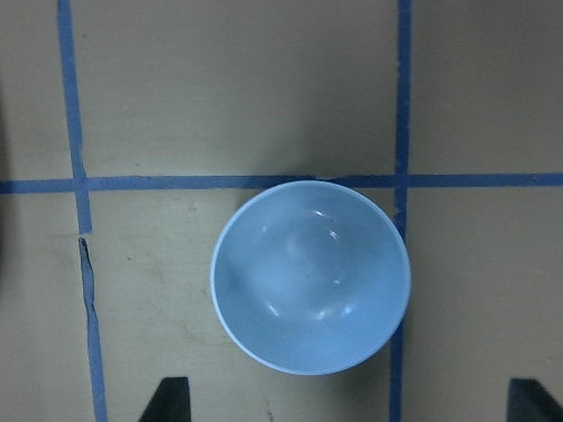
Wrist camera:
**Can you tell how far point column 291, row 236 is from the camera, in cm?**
39.1

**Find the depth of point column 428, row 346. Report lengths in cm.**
41.8

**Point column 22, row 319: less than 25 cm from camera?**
No

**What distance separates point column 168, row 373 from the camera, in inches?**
16.6

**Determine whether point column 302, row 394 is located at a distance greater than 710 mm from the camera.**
No

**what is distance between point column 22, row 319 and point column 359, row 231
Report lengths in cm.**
27.3

